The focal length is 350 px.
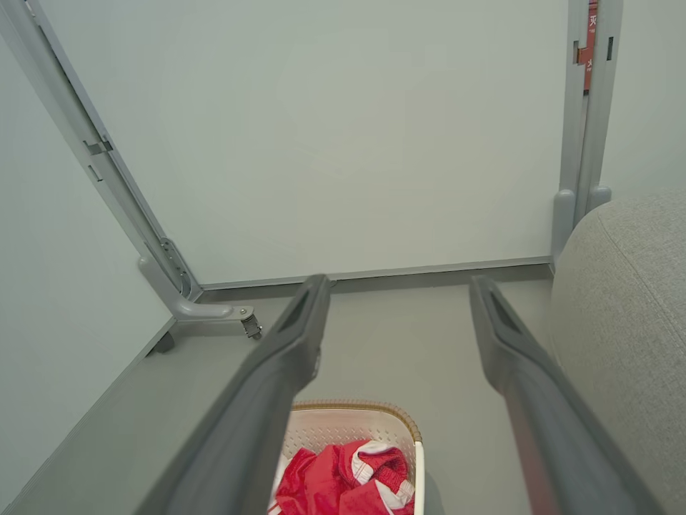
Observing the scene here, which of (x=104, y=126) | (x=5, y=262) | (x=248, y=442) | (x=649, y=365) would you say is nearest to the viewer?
(x=248, y=442)

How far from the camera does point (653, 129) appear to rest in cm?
55.8

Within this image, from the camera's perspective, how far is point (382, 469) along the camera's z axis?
0.454 m

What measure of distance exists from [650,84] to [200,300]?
1.168 m

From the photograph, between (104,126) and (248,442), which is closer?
(248,442)

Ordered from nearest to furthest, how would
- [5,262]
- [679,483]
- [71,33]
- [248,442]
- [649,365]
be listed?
[248,442]
[679,483]
[649,365]
[5,262]
[71,33]

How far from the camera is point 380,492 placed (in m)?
0.411

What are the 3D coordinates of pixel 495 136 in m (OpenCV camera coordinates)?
(0.292, -0.231, 0.640)

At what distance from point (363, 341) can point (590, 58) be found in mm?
696

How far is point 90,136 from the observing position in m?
0.809

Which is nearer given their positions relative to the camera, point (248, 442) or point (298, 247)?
point (248, 442)

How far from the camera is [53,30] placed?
0.735m

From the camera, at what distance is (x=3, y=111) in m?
0.625

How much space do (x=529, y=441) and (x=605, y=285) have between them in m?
0.364

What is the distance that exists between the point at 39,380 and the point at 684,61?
1.225 metres

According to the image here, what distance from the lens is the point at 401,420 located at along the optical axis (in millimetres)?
446

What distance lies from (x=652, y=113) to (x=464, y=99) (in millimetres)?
335

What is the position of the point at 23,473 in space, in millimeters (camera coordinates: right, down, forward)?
(-526, 356, 609)

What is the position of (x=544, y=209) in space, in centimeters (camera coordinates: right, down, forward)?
(42.2, -10.0, 69.0)

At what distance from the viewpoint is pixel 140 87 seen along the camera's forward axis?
2.500 feet

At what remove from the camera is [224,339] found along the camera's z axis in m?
0.943

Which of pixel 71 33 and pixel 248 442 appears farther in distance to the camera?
pixel 71 33

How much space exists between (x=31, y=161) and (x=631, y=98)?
3.490 feet
